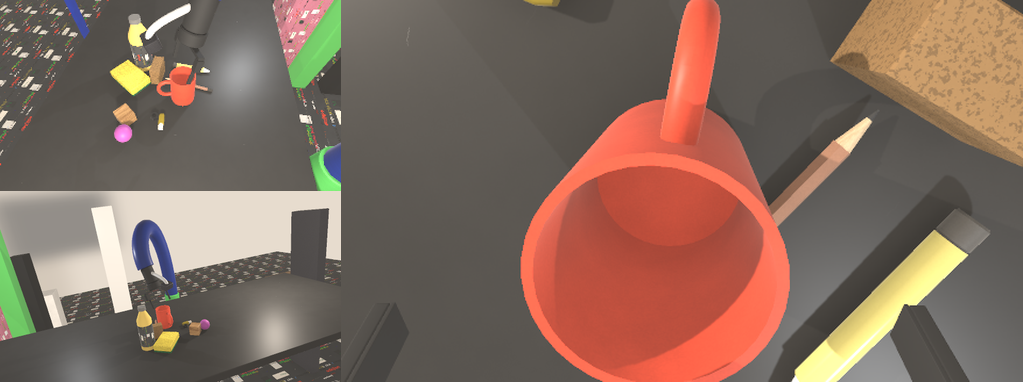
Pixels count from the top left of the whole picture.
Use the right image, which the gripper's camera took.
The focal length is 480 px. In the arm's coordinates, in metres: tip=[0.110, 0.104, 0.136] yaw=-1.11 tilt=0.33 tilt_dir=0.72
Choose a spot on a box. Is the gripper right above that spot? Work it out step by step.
Box: at (946, 59)
Spot straight below the gripper: (671, 168)
Error right in the picture ~ 0.073 m
Error up in the picture ~ 0.048 m
Picture right, in the arm's axes = (cos(yaw), sin(yaw)) = (cos(-1.11), sin(-1.11)) = (0.445, -0.896)
Picture up, in the arm's axes = (-sin(yaw), cos(yaw)) = (0.896, 0.445)
Move = error right * picture right + error up * picture up = 0.073 * (0.445, -0.896) + 0.048 * (0.896, 0.445) = (0.075, -0.044) m
New position = tip + move = (0.110, 0.104) + (0.075, -0.044) = (0.185, 0.060) m
Length of the move = sqrt(0.075**2 + (-0.044)**2) = 0.087 m
Lined up (within 0.02 m)? 0.087 >= 0.02, so no
